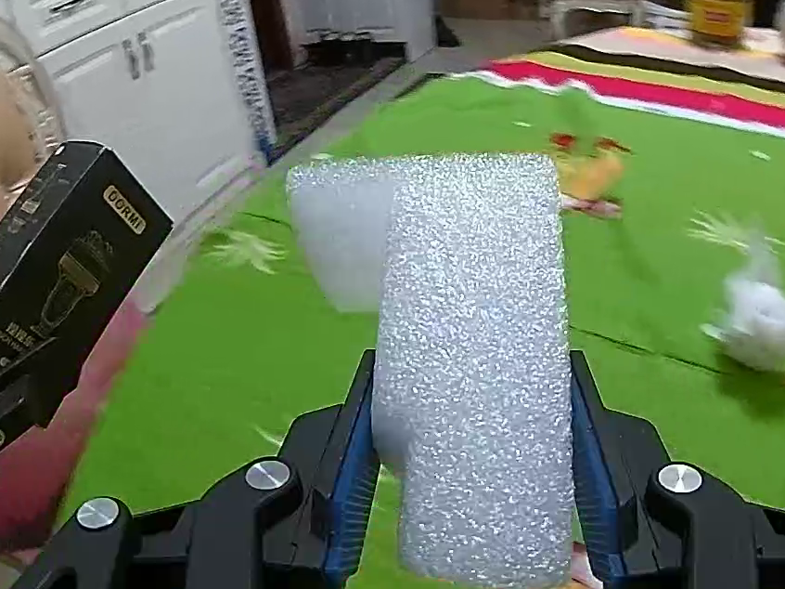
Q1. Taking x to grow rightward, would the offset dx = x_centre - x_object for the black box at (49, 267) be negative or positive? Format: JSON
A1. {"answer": "positive"}

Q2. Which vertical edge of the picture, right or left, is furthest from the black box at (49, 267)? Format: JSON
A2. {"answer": "right"}

